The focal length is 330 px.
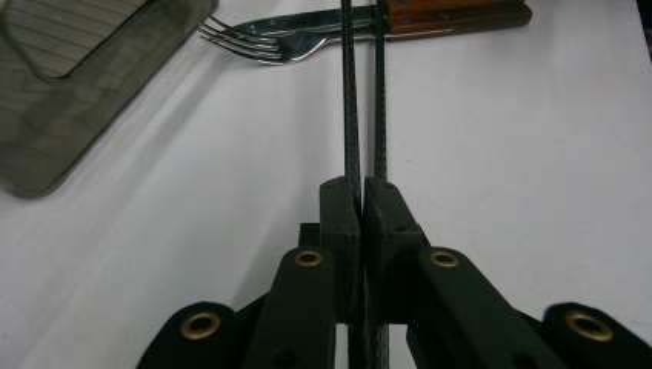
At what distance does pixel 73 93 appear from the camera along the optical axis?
0.13 metres

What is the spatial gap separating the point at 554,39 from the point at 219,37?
0.684 feet

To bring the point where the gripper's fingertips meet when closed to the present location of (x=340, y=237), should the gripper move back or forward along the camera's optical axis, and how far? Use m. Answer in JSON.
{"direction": "back", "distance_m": 0.036}

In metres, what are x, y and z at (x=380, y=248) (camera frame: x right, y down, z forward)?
(0.013, 0.015, 0.078)

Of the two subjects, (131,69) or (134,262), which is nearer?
(134,262)

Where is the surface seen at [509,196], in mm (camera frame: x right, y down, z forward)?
(84, 5, 152)

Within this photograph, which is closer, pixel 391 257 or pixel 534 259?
pixel 391 257

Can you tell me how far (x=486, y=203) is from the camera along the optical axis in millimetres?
149

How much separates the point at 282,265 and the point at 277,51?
145 millimetres

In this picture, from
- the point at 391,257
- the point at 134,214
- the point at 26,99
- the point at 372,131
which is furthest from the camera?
the point at 372,131

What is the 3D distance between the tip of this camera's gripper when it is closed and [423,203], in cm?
4.7

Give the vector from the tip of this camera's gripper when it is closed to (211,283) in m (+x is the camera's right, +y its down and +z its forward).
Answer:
(-0.052, 0.029, 0.009)

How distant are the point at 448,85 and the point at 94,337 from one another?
0.20 meters

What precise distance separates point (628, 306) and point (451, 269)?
0.382 feet

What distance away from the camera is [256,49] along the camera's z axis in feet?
0.59

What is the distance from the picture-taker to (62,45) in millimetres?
117

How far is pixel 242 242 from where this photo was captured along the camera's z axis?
0.432 feet

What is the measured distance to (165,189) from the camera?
0.14 m

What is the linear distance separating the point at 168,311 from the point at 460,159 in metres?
0.14

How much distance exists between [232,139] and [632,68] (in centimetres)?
24.1

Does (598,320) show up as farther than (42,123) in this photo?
No

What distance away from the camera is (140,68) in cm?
15.5

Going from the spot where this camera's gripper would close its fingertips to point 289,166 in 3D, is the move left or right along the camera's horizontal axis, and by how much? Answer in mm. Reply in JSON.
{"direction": "left", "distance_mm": 26}

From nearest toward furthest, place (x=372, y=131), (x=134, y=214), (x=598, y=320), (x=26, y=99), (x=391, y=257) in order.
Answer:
(x=598, y=320), (x=391, y=257), (x=26, y=99), (x=134, y=214), (x=372, y=131)

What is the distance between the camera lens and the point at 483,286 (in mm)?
63

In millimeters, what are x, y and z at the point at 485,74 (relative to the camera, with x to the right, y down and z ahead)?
(92, -63, 191)

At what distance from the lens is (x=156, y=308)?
11.8cm
